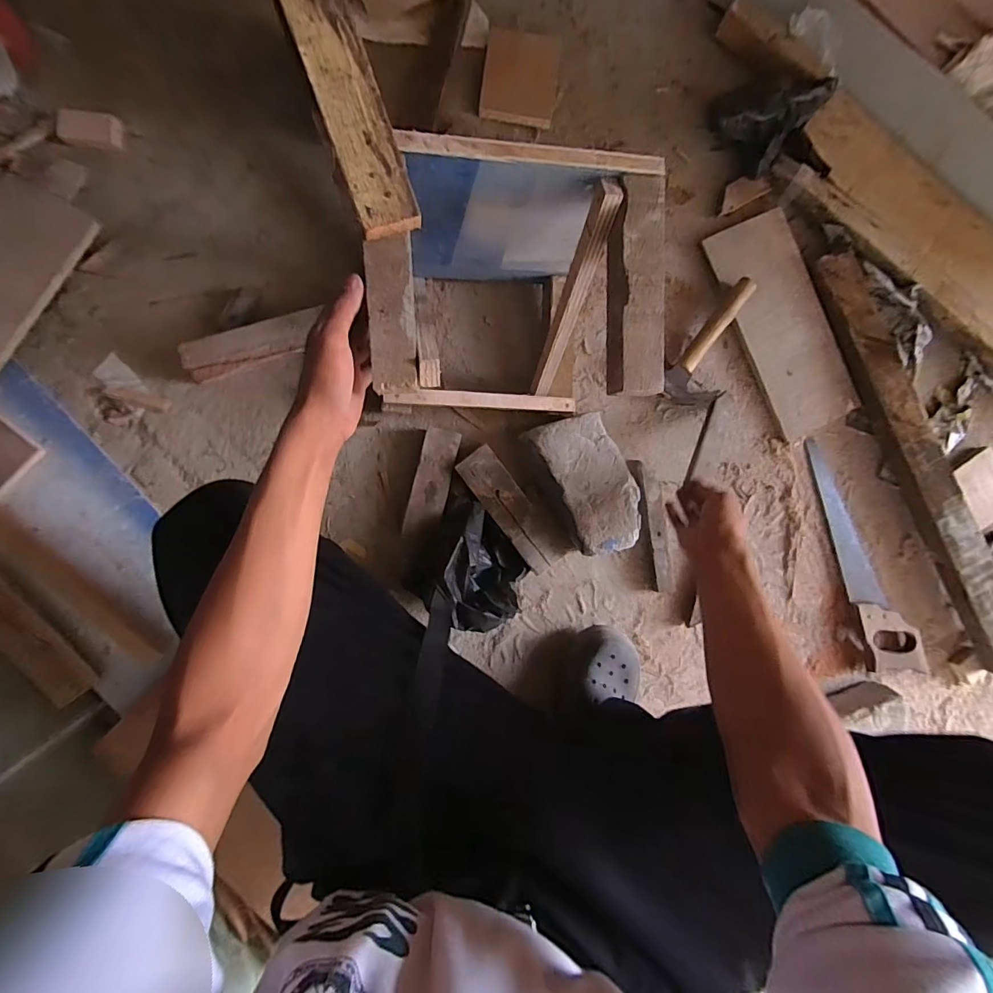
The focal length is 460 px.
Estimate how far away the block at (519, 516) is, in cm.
68.4
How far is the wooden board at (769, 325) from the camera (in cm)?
74.2
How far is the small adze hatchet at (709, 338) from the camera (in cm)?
71.8
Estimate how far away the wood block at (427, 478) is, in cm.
68.7
